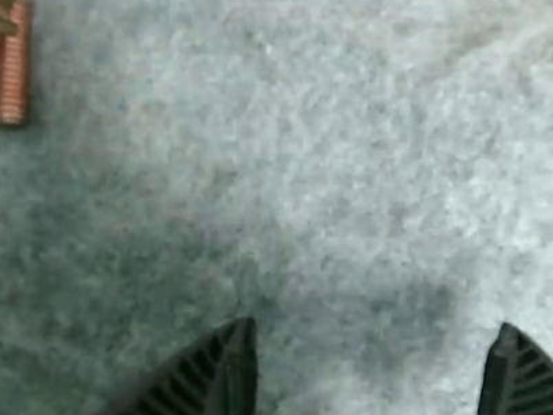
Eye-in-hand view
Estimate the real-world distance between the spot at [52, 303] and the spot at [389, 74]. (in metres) 0.088 m
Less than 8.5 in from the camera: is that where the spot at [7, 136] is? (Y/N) Y
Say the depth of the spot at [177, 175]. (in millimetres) 136 mm
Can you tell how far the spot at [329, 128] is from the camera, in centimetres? 13.6 cm
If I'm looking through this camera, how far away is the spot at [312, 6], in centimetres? 14.1 cm
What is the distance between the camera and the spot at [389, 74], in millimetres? 138 mm
